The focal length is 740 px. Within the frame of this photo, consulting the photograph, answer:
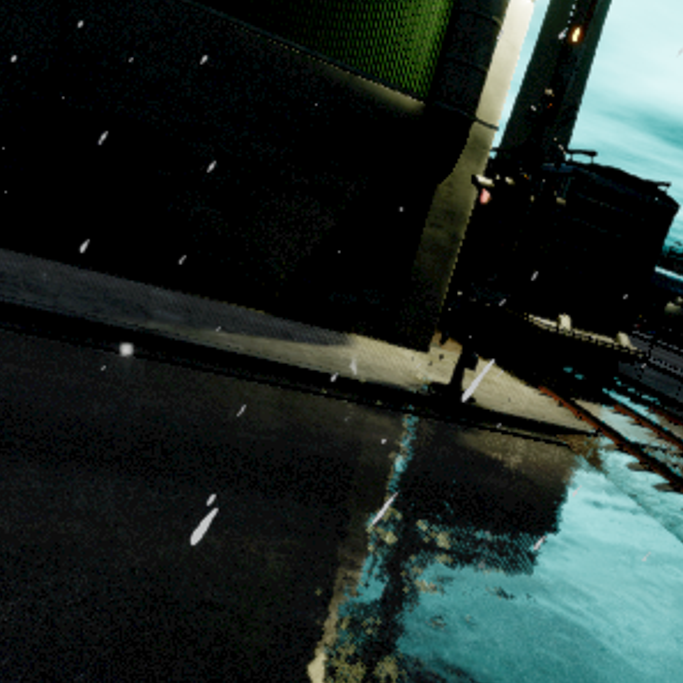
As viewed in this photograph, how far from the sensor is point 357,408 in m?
11.4

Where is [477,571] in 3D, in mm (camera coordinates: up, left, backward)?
(-2195, -1294, -6628)

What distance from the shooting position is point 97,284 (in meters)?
13.8

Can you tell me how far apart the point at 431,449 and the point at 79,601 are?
6.19m

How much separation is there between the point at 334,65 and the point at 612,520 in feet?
33.7

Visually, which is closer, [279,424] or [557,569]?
[557,569]

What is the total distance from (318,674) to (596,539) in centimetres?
501

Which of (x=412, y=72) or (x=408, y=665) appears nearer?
(x=408, y=665)

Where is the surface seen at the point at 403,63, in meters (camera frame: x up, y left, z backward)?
(5.35, -1.37, -15.50)

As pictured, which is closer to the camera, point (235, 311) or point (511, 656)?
point (511, 656)

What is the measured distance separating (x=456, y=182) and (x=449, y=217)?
2.33 ft

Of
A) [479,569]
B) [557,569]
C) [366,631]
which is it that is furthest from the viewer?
[557,569]

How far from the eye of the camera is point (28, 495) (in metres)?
6.06

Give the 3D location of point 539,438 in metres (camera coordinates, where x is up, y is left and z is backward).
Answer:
(-1.74, -3.52, -12.53)

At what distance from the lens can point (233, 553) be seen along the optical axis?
589cm

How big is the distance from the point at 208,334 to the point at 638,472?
736cm

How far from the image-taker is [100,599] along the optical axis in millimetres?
4868

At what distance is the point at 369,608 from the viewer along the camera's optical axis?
18.1 ft

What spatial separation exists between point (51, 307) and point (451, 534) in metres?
6.74

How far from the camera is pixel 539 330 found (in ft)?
54.0

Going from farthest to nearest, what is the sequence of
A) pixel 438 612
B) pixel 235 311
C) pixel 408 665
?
1. pixel 235 311
2. pixel 438 612
3. pixel 408 665

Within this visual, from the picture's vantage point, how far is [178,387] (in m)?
9.96
